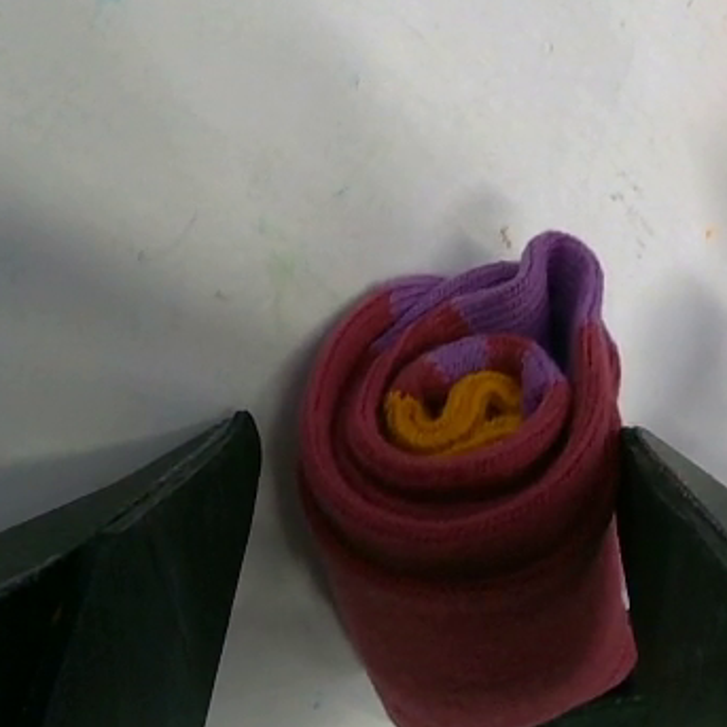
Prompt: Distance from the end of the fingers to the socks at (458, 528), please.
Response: Around 0.019 meters to the socks at (458, 528).

